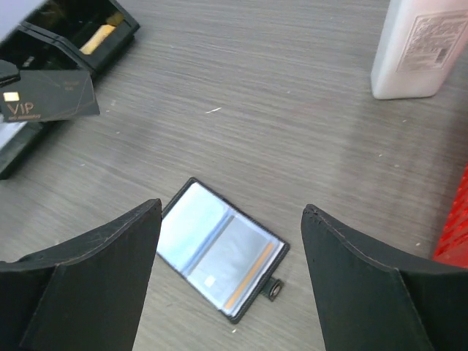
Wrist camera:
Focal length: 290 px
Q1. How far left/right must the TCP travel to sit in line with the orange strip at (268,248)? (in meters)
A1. 0.040 m right

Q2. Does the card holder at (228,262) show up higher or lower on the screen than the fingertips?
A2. lower

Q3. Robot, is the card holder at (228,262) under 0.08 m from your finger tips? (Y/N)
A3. N

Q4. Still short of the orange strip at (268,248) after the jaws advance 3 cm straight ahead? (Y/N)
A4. Y

